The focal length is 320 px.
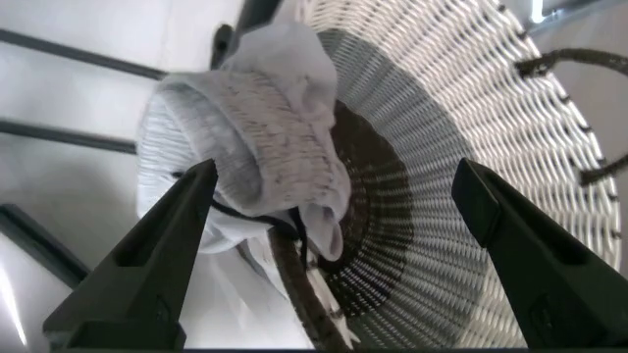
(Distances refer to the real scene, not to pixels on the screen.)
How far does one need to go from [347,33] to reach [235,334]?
0.567 meters

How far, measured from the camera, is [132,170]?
56.3 cm

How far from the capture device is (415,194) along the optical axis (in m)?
0.563

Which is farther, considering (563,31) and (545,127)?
(563,31)

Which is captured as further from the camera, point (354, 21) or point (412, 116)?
point (412, 116)

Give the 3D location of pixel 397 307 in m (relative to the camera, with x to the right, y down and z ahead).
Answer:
(0.149, 0.228, 0.549)

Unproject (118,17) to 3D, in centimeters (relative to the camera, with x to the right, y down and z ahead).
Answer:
(-36.1, -29.6, 58.4)

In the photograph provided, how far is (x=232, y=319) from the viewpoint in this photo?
0.610 meters

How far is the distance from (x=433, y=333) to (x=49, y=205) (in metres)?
0.642

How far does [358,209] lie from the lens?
0.677 m

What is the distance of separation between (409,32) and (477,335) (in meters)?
0.396

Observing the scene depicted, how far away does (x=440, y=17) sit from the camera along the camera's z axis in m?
0.330

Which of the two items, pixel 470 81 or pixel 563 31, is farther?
pixel 563 31

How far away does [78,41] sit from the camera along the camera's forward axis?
0.553m

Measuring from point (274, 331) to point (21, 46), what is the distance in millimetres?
678

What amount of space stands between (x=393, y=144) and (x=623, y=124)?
61.7cm

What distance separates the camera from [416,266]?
0.555 meters

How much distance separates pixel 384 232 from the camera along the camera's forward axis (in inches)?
24.82

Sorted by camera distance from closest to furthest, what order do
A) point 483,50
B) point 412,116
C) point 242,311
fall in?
1. point 483,50
2. point 412,116
3. point 242,311

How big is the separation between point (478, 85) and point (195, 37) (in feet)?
1.764

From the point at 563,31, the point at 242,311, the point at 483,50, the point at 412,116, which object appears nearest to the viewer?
the point at 483,50

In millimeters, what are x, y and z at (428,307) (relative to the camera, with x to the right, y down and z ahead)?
(185, 209, 502)

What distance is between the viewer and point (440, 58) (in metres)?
0.367
